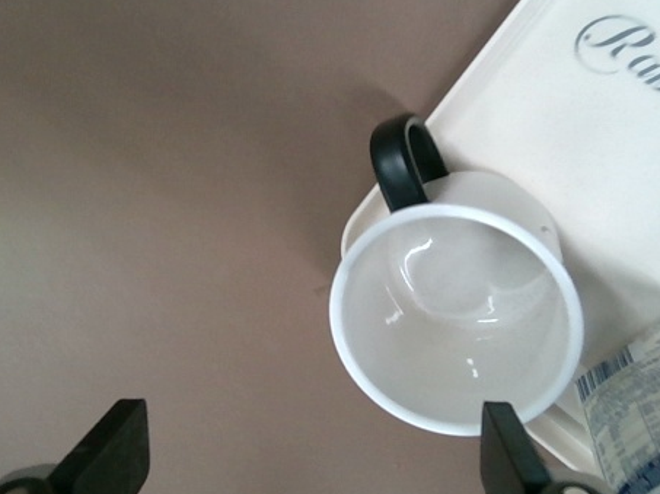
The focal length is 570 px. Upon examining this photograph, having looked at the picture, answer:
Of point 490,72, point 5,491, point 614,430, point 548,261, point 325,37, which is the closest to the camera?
point 5,491

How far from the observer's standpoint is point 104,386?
41.1 centimetres

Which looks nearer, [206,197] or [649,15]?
[649,15]

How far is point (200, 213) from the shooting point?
0.338 m

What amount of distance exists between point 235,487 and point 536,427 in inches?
8.36

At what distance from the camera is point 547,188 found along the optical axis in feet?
0.878

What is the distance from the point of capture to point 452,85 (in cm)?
26.9

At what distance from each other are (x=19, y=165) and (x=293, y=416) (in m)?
0.240

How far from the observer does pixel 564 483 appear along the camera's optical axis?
11.0cm

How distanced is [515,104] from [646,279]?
10.6cm

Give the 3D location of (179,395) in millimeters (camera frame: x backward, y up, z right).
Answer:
(-390, -100, -101)

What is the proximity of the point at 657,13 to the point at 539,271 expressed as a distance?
12.8 cm

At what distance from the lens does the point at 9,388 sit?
0.444 meters

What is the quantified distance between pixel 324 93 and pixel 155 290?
0.171m

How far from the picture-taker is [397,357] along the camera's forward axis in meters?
0.251

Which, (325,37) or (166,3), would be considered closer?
(325,37)

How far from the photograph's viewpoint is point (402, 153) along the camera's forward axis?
213mm

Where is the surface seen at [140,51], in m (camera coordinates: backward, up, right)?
(-0.316, 0.110, -0.107)

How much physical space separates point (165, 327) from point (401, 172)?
0.226 meters

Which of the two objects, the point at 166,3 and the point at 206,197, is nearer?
the point at 166,3

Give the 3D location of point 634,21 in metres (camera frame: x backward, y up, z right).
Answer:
(-0.233, 0.097, 0.131)

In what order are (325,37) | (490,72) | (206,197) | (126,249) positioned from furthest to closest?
(126,249) > (206,197) > (325,37) > (490,72)

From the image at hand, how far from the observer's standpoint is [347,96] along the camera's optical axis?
0.287 metres
